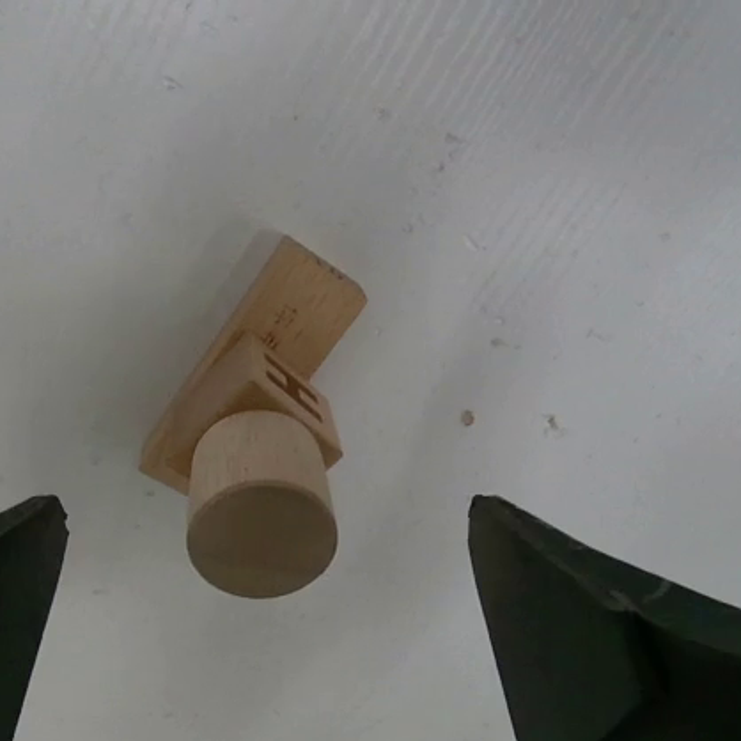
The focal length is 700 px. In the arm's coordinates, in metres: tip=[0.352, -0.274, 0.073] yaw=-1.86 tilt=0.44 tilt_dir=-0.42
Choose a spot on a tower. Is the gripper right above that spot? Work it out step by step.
Tower: at (257, 435)
Where the gripper would land: (261, 510)
Gap right in the picture ≈ 0.000 m
Gap up in the picture ≈ 0.017 m
Picture right, in the arm's axes = (cos(yaw), sin(yaw)) = (cos(-1.86), sin(-1.86)) = (-0.285, -0.958)
Picture up, in the arm's axes = (-sin(yaw), cos(yaw)) = (0.958, -0.285)
Move = gap right · picture right + gap up · picture up = 0.000 · (-0.285, -0.958) + 0.017 · (0.958, -0.285) = (0.016, -0.005) m
Goal = tip + move = (0.352, -0.274) + (0.016, -0.005) = (0.368, -0.279) m
Length of the move = √(0.016² + (-0.005)²) = 0.017 m
Lined up (within 0.02 m)? 0.017 < 0.02, so yes
